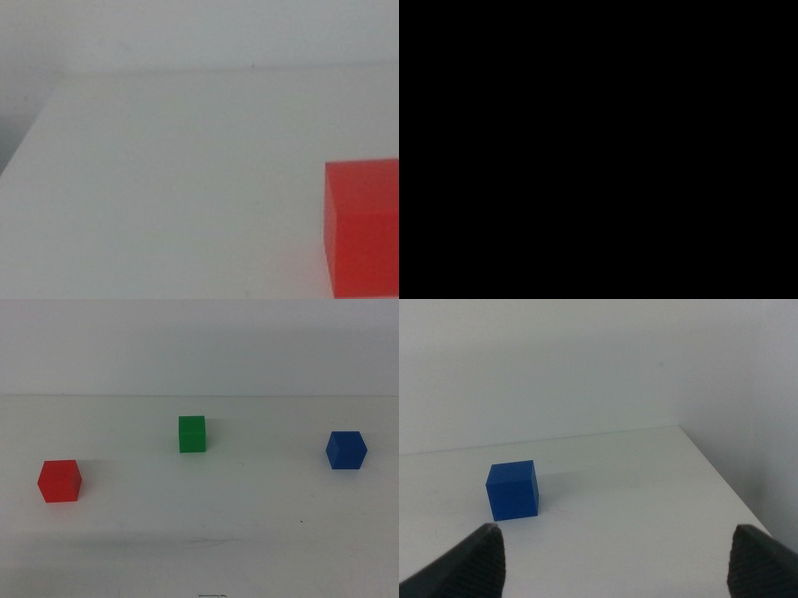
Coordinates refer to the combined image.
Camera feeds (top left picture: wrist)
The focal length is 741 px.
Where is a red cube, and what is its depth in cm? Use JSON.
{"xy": [386, 227], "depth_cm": 33.9}
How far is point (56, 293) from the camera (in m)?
0.395
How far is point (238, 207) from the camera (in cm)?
45.4
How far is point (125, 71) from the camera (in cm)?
64.0
